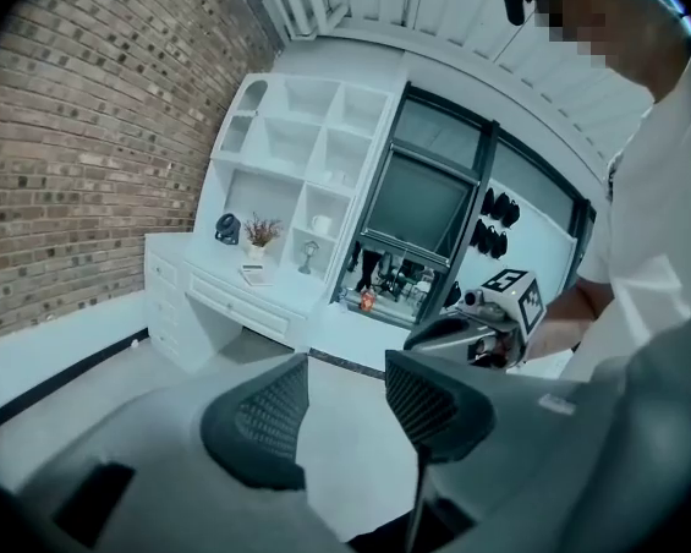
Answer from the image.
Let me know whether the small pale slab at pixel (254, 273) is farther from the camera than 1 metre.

No.

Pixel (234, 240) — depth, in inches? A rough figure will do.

42 inches.

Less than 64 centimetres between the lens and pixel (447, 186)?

No.

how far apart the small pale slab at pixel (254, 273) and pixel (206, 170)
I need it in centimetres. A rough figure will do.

98 centimetres.

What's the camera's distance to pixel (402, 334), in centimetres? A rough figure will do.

158 centimetres.

